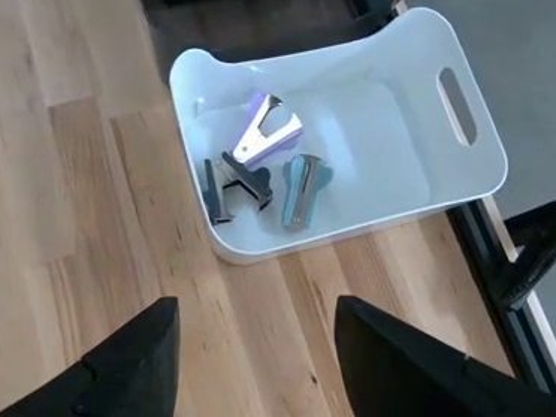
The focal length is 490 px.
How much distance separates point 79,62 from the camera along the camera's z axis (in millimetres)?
376

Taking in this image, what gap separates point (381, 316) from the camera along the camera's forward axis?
96 mm

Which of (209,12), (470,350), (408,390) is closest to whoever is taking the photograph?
(408,390)

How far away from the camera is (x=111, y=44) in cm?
38.5

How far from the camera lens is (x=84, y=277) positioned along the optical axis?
0.331 metres

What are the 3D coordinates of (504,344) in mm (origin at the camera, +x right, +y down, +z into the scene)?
(167, 102, 377)

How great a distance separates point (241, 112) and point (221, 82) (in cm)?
3.7

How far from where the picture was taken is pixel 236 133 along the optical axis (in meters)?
0.376

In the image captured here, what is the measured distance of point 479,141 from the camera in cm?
34.7

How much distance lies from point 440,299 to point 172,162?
0.229 meters

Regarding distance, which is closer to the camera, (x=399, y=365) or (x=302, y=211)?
(x=399, y=365)

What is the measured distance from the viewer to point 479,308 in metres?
0.383

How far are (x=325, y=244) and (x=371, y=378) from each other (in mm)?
286

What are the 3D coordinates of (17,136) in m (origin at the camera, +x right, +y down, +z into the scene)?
(-0.199, -0.055, 0.348)

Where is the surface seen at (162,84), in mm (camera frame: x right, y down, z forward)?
(-94, -100, 385)

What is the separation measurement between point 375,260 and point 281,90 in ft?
0.493

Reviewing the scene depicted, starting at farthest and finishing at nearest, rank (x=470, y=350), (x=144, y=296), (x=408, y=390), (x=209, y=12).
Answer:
(x=209, y=12)
(x=470, y=350)
(x=144, y=296)
(x=408, y=390)

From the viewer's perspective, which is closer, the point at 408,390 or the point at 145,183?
the point at 408,390

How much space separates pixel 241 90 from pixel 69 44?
0.484 ft

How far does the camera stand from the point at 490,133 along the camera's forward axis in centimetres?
33.9

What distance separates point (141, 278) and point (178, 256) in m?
0.032

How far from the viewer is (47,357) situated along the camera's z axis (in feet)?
1.021
